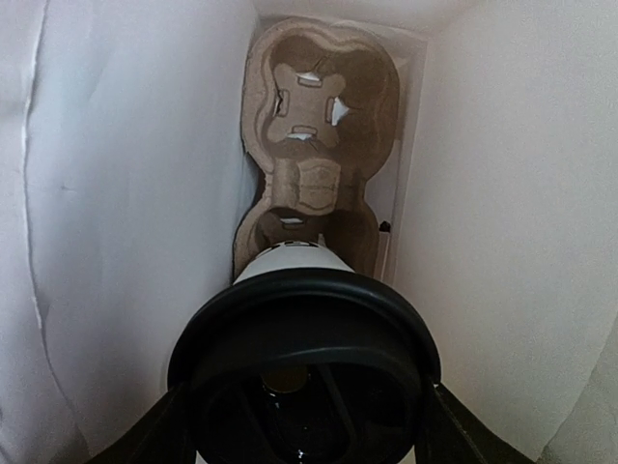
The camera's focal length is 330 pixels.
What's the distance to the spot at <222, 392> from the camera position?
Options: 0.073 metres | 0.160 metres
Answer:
0.073 metres
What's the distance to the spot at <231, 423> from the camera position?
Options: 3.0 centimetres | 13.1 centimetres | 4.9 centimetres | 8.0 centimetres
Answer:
8.0 centimetres
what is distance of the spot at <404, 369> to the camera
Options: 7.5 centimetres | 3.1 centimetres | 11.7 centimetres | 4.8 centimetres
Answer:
7.5 centimetres
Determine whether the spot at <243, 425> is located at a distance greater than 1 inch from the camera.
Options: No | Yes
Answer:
Yes
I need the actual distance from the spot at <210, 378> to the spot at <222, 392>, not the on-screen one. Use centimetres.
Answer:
0.5 centimetres
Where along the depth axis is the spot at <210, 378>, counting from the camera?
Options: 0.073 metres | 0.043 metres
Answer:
0.073 metres
